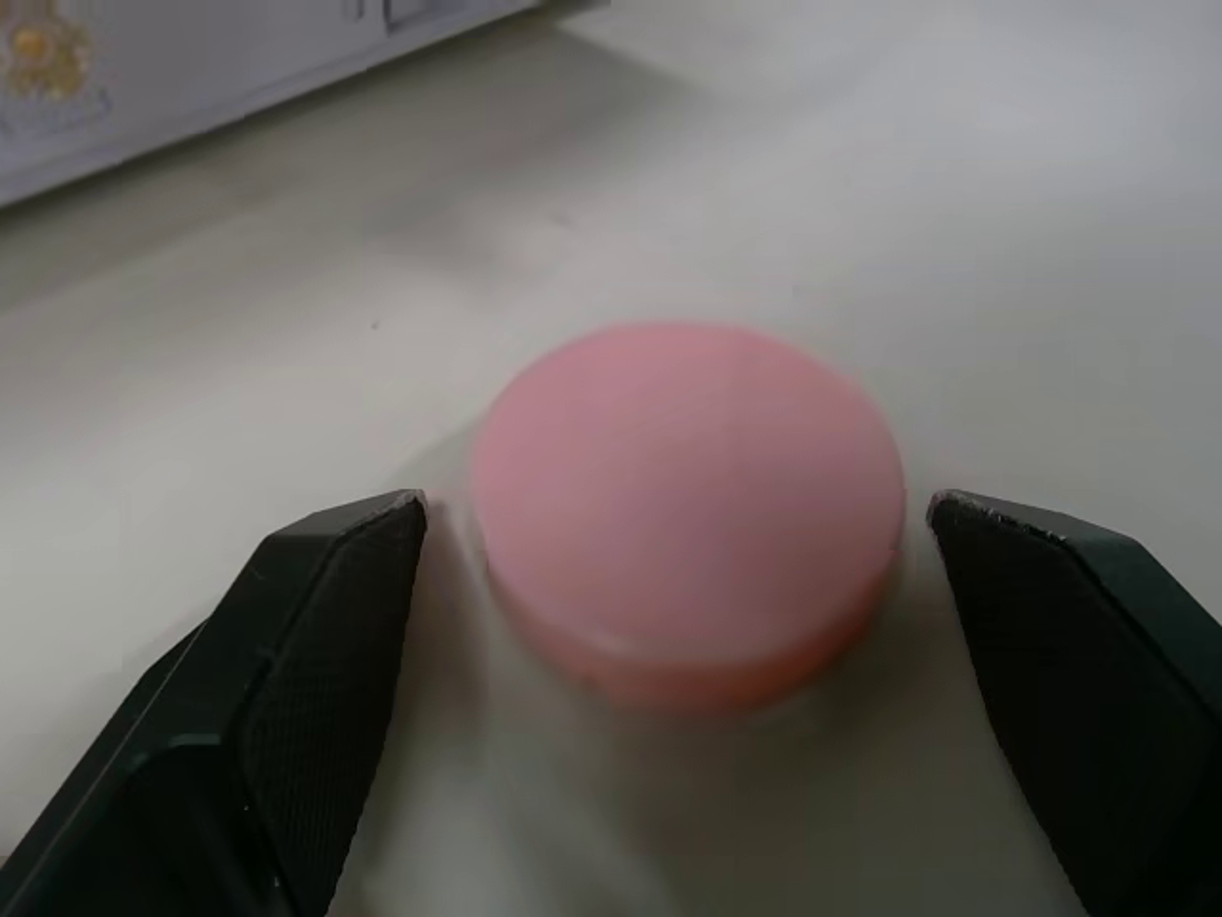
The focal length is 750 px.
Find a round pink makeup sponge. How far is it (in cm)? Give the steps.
Location: (686, 501)
Opposite edges: (478, 517), (904, 517)
Size in the image = 904 − 478 = 426 px
Physical size ≈ 4.9 cm
Distance from the camera = focal length × physical size / size in the image = 750 × 4.9 / 426 = 8.6 cm
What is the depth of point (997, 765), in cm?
8.6
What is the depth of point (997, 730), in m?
0.086
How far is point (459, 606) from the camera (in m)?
0.101
